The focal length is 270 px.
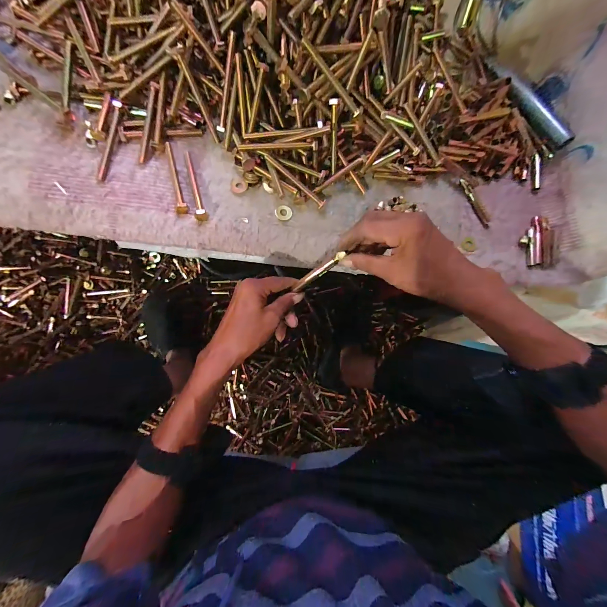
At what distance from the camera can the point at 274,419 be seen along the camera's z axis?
685mm

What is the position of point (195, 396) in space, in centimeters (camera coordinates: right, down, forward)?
(-11.5, 9.9, 28.4)

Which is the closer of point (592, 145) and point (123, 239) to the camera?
point (123, 239)

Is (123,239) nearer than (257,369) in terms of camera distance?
Yes

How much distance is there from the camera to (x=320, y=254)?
382mm

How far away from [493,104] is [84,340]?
0.984 meters

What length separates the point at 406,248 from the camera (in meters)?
0.257

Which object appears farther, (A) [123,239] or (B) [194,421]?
(A) [123,239]

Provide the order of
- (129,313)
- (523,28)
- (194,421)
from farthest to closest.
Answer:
(129,313), (523,28), (194,421)

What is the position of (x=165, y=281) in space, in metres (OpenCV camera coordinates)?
(-0.377, -0.061, 0.731)

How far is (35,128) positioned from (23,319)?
499mm

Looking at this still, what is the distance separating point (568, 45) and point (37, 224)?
2.822ft

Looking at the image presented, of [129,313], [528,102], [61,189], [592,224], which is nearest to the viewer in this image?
[61,189]

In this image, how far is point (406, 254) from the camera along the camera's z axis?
0.260 meters

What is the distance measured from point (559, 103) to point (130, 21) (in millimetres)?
657

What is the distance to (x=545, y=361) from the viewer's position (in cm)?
24.6

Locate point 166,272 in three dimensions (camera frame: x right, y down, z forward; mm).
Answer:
(-374, -84, 733)

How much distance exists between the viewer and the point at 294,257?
0.379 m

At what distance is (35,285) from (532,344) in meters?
0.940

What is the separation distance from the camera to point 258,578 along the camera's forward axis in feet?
0.810

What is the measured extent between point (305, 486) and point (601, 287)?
639 millimetres

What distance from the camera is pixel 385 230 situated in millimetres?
262

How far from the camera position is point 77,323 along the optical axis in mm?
670
